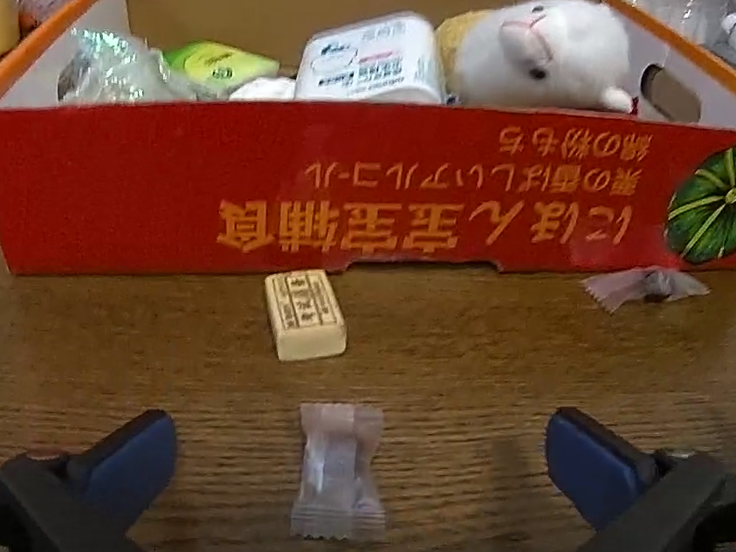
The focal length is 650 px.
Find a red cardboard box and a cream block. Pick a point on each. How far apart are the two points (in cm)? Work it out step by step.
Red cardboard box: at (385, 196), depth ≈ 22.3 cm
Cream block: at (304, 316), depth ≈ 20.8 cm
Difference in the image plane ≈ 4.8 cm
Depth difference = 22.3 − 20.8 = 1.5 cm
Distance = √(difference in the image plane² + depth difference²) = √(4.8² + 1.5²) = 5.0 cm
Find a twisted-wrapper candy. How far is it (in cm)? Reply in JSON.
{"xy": [647, 284], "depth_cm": 24.1}
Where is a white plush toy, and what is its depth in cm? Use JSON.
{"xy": [551, 57], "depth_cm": 24.8}
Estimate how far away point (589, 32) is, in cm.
24.7
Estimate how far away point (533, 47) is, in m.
0.245
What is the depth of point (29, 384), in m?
0.188
